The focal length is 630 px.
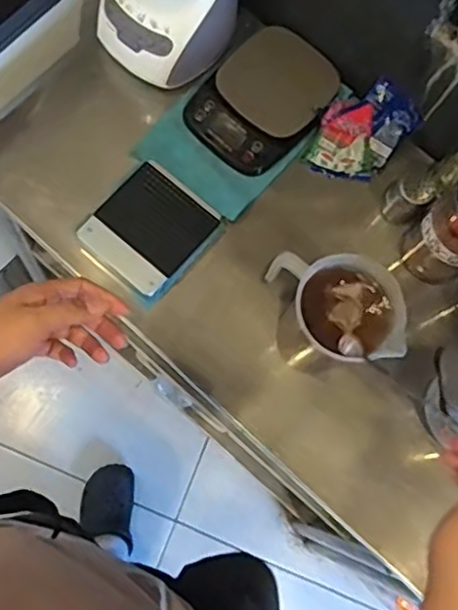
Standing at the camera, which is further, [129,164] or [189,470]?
[189,470]

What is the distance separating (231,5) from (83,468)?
41.65 inches

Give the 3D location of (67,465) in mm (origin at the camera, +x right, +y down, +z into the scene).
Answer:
(-381, 377, 1456)

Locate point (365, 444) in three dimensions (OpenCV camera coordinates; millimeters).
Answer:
(170, 177, 819)

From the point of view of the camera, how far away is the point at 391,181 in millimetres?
882

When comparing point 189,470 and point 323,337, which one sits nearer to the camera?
point 323,337

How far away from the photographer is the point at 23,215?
0.825 meters

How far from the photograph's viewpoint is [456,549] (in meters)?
0.437

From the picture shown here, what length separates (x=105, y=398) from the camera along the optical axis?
58.38 inches

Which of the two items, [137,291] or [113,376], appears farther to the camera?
[113,376]

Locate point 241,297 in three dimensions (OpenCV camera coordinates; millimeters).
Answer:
(15, -10, 821)

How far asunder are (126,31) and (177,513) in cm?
102.9

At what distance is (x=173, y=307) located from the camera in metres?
0.813

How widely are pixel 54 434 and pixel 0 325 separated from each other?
107.4cm

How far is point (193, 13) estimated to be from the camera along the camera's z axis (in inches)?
30.18

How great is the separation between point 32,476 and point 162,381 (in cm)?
44.1

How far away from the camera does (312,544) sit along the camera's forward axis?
1418 millimetres

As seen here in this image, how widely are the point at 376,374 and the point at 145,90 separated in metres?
0.490

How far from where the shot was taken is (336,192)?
865mm

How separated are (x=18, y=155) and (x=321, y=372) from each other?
0.492 meters

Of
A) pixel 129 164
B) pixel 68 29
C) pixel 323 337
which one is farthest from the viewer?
pixel 68 29

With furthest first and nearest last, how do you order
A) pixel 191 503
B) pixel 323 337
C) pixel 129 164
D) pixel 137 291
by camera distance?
pixel 191 503, pixel 129 164, pixel 137 291, pixel 323 337

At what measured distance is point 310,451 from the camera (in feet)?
2.719
